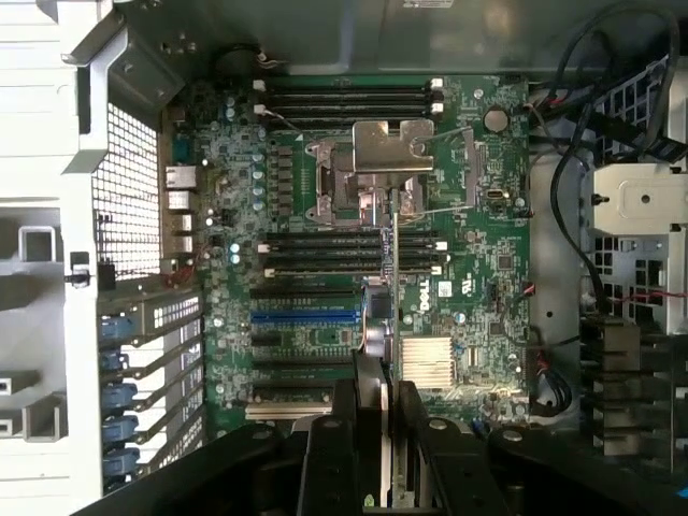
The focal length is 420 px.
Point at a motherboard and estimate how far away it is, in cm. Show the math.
Pixel: (349, 276)
Endpoints: (201, 258), (528, 242)
Size in pixels = sqrt((528 - 201)^2 + (258 - 242)^2) = 327 px
Physical size: about 28.2 cm
Distance = focal length * physical size / size in pixels = 420 * 28.2 / 327 = 36.2 cm
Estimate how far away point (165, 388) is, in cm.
29.1
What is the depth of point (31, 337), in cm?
37.7
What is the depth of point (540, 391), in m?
0.37
